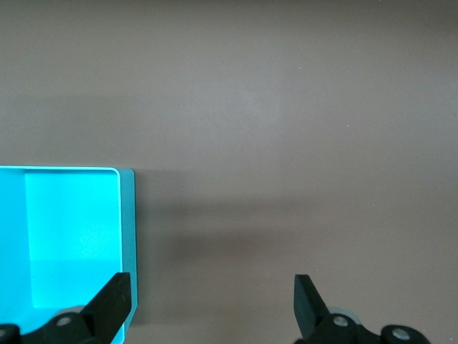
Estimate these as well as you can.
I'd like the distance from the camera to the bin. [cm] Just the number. 52.2
